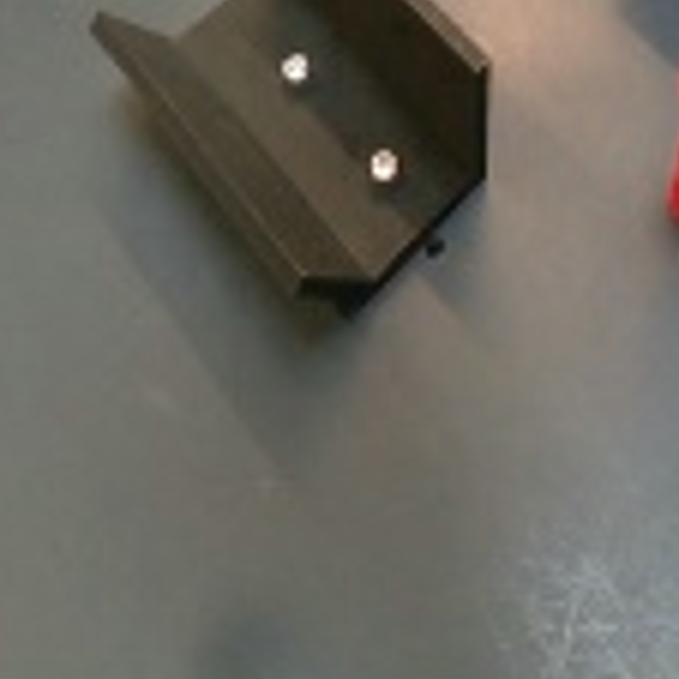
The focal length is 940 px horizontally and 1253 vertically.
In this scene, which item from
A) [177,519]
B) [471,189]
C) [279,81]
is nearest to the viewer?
[177,519]

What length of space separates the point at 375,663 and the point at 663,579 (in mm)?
90

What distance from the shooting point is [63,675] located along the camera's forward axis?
29.8cm

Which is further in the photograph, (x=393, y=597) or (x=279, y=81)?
(x=279, y=81)

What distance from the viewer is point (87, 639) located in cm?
30.1

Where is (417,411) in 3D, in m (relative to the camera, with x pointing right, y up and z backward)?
(0.027, -0.018, -0.316)

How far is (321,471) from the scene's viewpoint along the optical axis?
1.025 feet

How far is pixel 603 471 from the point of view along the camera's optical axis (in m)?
0.300

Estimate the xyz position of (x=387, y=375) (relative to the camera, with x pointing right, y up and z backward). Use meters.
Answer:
(0.017, -0.009, -0.322)

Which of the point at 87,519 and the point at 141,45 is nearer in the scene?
the point at 87,519

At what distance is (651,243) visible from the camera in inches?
12.94

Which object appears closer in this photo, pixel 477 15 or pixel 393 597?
pixel 393 597

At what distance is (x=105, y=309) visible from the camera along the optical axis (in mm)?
345

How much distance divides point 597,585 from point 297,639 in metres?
0.092

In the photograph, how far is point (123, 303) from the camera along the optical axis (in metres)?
0.345

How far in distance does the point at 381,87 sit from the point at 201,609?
0.159 m

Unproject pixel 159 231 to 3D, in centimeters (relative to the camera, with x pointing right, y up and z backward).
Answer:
(-6.5, 3.0, -35.5)

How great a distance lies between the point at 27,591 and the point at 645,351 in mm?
207

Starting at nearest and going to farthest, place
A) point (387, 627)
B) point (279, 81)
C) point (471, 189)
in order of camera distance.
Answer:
point (387, 627)
point (471, 189)
point (279, 81)

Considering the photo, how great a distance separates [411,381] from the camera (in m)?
0.320

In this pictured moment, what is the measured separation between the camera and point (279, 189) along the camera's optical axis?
0.337m

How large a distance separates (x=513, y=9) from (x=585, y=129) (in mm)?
55

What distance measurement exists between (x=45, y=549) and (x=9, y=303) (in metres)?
0.074
